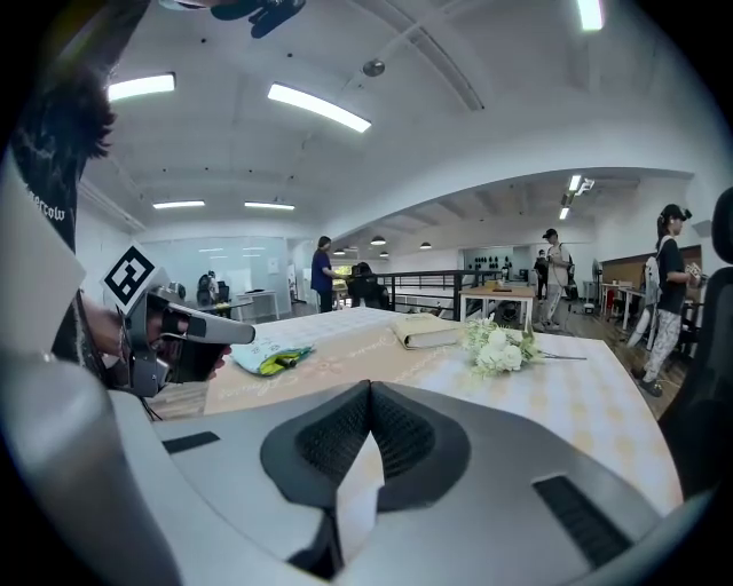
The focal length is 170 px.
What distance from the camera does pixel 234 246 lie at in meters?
3.956

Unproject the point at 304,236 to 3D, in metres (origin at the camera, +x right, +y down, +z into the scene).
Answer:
(-2.084, -1.933, 5.195)

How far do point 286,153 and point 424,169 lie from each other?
295.3 cm

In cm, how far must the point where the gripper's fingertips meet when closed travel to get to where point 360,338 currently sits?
46.5

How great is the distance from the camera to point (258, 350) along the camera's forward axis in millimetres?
382

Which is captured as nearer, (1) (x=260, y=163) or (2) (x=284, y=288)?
(1) (x=260, y=163)

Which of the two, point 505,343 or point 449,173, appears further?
point 449,173

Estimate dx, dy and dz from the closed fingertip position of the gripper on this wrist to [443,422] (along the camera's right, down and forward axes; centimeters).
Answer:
(3.9, 0.1, -4.6)

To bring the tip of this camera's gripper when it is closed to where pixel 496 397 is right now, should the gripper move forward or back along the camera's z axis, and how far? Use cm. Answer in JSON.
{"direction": "forward", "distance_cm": 11.0}

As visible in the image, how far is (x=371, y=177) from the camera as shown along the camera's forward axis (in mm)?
3438

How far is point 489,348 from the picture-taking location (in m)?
0.292

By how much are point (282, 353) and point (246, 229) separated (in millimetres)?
5374

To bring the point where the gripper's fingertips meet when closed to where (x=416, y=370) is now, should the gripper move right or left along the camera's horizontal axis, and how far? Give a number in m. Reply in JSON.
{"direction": "right", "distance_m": 0.106}

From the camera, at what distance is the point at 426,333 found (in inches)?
17.60

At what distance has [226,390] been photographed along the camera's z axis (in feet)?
0.828

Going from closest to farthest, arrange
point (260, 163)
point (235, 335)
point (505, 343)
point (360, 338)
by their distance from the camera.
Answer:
1. point (235, 335)
2. point (505, 343)
3. point (360, 338)
4. point (260, 163)

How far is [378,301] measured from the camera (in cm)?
265.9

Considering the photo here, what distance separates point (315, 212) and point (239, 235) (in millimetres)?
2566

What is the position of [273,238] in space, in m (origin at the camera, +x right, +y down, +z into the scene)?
(-2.893, -1.750, 4.695)

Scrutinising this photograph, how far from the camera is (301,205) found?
16.488 feet

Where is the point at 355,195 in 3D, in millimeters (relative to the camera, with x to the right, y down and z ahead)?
(-336, -2526, 3940)

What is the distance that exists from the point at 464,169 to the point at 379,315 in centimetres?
266.8

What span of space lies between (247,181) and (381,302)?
4777 mm

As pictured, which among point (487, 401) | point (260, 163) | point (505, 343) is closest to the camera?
point (487, 401)

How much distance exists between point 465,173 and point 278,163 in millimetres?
3949

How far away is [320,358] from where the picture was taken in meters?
0.417

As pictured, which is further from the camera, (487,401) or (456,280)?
(456,280)
